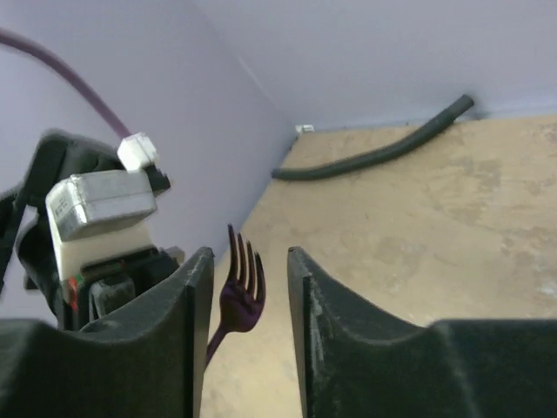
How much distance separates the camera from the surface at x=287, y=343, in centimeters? 54.3 cm
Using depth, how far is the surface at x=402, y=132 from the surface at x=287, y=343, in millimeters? 399 mm
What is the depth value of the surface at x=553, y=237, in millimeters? 411 mm
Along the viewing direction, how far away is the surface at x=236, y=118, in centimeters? 81.5 cm
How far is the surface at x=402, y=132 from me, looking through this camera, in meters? 0.663 m
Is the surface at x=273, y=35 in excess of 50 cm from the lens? yes
